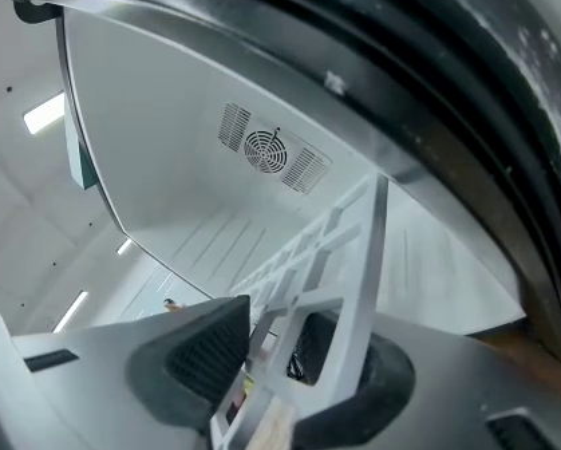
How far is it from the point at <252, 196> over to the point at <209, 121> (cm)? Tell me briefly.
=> They're about 17 cm apart.
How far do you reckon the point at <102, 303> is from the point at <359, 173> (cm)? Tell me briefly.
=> I get 502 cm.
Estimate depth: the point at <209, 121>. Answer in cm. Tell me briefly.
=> I'd estimate 32 cm.
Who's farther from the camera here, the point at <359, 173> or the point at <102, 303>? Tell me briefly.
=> the point at <102, 303>
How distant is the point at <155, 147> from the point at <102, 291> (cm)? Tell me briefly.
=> Just about 482 cm.
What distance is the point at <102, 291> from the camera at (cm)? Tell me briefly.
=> 329 cm.
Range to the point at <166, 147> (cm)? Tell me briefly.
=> Depth: 28 cm.
